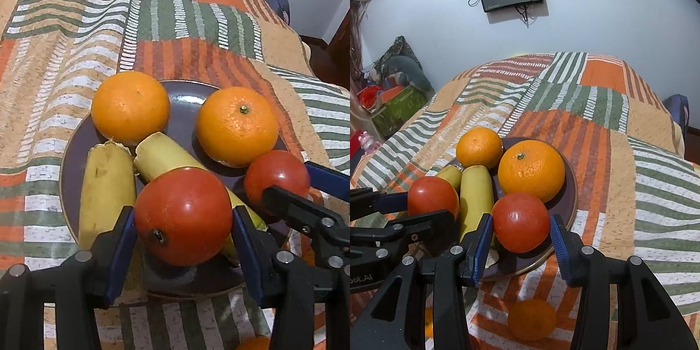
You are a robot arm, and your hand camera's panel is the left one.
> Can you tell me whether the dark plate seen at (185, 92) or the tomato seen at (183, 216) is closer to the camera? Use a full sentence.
Of the two, the dark plate seen at (185, 92) and the tomato seen at (183, 216), the one nearest the camera is the tomato.
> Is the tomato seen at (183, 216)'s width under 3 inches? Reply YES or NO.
YES
